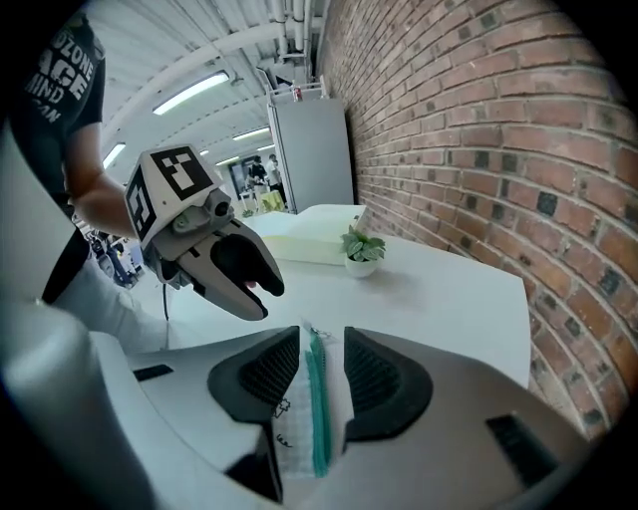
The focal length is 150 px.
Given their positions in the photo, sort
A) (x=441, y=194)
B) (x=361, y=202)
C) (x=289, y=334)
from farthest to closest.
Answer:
(x=361, y=202)
(x=441, y=194)
(x=289, y=334)

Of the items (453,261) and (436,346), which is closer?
(436,346)

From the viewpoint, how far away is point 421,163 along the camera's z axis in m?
0.460

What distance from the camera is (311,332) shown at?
0.202 metres

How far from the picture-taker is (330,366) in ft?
0.522

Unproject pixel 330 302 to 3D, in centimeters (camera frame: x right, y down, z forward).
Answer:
(1.8, 8.3, 25.0)

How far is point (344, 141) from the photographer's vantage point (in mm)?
1011

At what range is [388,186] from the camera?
757mm

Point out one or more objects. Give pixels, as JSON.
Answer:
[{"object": "teal zipper", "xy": [317, 409]}]

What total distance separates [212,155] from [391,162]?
5187mm

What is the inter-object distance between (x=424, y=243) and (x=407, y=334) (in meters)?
0.520

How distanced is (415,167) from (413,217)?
0.213 m

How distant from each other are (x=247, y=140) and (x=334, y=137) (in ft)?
13.242

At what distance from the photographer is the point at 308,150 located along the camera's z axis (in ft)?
3.361

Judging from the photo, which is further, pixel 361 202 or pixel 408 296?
pixel 361 202

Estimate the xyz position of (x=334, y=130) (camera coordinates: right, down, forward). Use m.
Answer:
(0.109, -0.939, 0.963)

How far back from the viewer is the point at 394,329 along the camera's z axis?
0.186 m

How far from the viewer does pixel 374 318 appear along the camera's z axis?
20.9 centimetres
